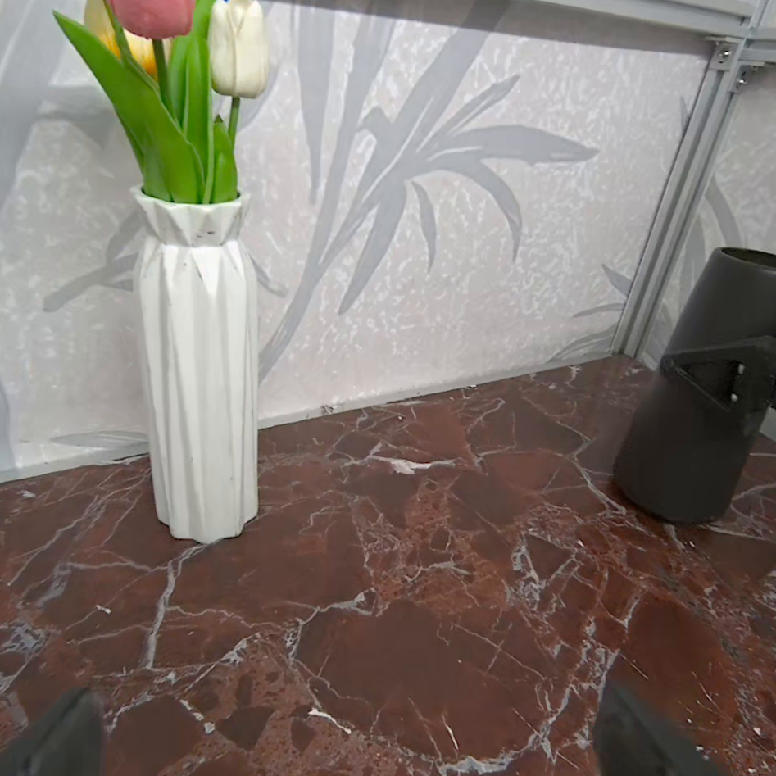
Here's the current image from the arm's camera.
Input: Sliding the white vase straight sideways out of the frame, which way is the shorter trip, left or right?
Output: Left.
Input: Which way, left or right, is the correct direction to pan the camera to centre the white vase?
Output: Left.
